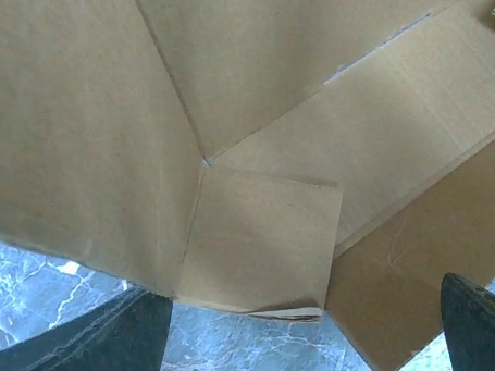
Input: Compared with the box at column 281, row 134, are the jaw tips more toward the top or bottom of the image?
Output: bottom
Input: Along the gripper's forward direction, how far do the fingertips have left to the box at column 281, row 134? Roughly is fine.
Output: ~7 cm
